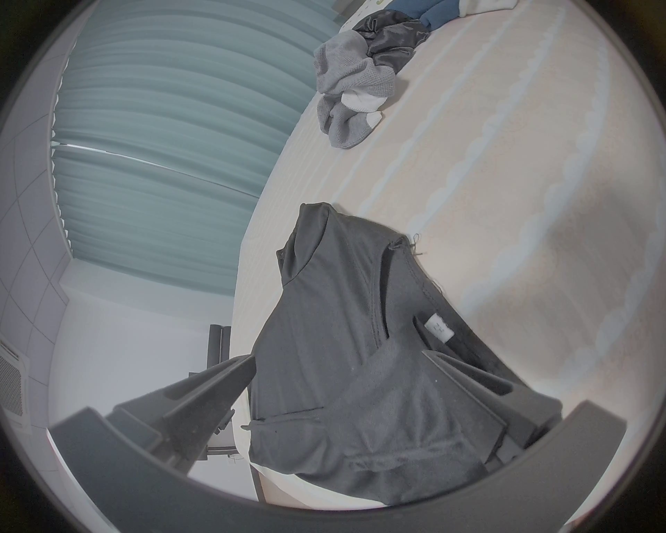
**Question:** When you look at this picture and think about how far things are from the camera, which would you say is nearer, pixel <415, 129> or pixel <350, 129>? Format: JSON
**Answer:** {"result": "pixel <415, 129>"}

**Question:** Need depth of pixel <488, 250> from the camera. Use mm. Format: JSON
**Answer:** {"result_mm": 100}

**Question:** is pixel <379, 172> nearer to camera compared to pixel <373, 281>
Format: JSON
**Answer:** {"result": false}

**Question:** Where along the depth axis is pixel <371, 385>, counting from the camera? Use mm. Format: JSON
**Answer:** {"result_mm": 140}

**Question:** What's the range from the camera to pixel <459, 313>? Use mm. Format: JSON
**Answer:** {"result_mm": 109}

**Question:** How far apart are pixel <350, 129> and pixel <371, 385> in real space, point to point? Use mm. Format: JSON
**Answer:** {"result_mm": 379}

